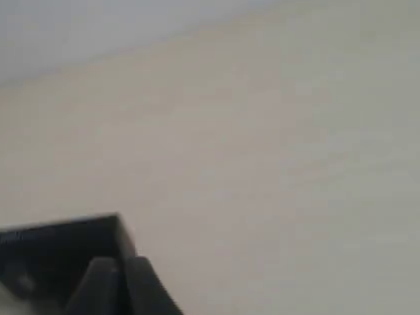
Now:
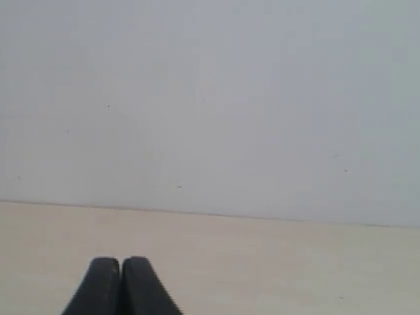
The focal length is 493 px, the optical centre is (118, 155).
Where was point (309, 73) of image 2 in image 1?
out of view
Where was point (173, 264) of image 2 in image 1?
[86, 106]
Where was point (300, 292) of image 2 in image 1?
[220, 84]
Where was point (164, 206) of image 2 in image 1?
[62, 51]
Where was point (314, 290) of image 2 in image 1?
[234, 77]
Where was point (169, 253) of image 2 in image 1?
[79, 97]
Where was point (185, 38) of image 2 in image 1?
out of view
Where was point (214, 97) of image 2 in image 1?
out of view
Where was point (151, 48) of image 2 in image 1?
out of view
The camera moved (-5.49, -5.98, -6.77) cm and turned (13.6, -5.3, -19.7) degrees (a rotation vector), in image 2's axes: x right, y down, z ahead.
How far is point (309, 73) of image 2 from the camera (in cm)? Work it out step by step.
Same point in image 1: out of view, so can't triangulate
Depth ≈ 53.5 cm
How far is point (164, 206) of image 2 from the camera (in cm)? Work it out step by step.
Same point in image 1: (62, 51)
Lens distortion: small
Without the rotation = (62, 51) rotated by (-13.6, 5.3, 19.7) degrees = (125, 163)
Parallax in y = 163 − 206 = -43 px
Pixels from centre = 163 − 155 = 8 px
Depth = (focal length × move down − pixels from centre × move ahead) ÷ parallax = (493 × (-5.98) − 8 × (-6.77)) ÷ (-43) = (-2948.14 − (-54.16)) ÷ (-43) = -2893.98 ÷ (-43) = 67.3 cm
